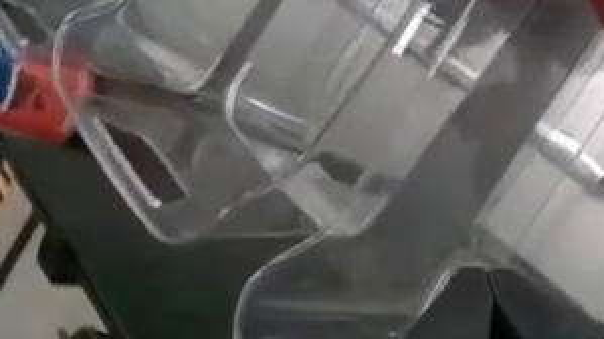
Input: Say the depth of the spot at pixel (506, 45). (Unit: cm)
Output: 31.1 centimetres
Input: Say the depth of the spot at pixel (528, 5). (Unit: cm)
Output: 30.7 centimetres
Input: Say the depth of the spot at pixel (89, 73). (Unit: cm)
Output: 38.6 centimetres
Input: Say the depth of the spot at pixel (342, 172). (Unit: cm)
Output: 36.3 centimetres
